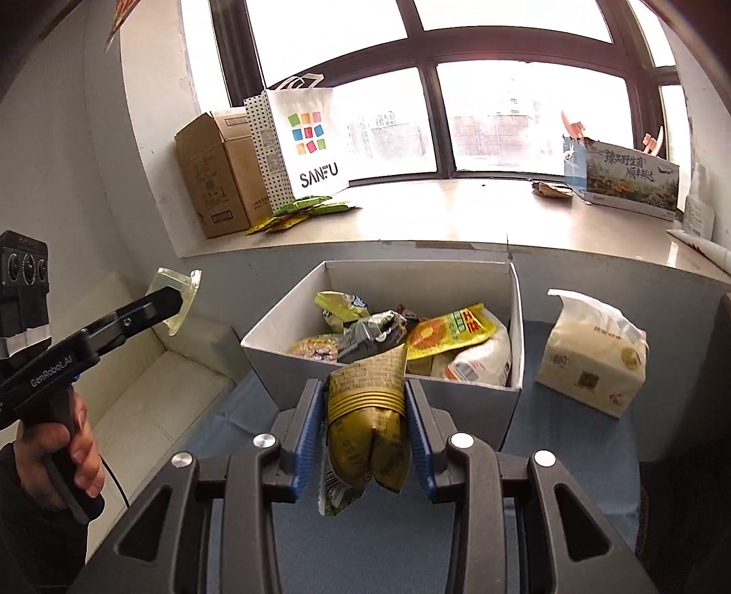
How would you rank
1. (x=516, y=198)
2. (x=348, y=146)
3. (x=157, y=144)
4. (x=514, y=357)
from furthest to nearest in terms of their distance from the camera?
(x=348, y=146) → (x=157, y=144) → (x=516, y=198) → (x=514, y=357)

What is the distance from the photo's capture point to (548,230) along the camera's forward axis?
1.209 ft

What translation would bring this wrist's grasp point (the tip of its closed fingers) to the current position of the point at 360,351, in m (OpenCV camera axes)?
(-0.001, 0.003, 0.184)

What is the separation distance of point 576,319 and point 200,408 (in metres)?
0.955

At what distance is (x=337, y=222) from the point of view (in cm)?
58.8

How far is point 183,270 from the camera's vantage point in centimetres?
79.8

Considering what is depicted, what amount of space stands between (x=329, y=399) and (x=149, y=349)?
135.6 centimetres

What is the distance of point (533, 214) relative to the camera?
0.435 meters

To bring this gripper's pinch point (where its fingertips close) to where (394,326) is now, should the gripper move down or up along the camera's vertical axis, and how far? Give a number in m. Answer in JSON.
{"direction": "up", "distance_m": 0.025}

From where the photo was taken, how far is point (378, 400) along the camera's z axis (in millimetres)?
103

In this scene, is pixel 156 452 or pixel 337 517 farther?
pixel 156 452

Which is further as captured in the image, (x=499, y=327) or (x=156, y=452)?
(x=156, y=452)

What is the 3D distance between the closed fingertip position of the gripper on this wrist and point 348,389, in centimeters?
2.2

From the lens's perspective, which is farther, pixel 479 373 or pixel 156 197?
pixel 156 197

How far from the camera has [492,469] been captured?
63 mm

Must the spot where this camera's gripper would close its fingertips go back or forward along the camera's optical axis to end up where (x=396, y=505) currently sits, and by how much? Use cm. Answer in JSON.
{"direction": "forward", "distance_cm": 10.4}

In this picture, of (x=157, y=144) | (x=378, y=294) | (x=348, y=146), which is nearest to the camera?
(x=378, y=294)

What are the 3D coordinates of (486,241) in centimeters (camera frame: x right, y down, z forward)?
(18.5, -10.9, 37.1)

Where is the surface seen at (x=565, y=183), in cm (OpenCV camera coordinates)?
(61.3, -39.5, 60.2)

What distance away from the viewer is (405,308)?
0.423 meters

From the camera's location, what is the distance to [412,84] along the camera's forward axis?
0.676m

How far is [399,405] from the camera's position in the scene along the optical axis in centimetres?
10.6

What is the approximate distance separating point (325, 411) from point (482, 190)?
0.698m

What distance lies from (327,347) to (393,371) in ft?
0.837

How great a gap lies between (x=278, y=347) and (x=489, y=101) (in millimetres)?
910

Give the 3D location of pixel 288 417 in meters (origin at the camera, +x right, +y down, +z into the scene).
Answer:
(-0.027, 0.037, 0.096)

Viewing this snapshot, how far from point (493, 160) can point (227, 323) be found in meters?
1.024
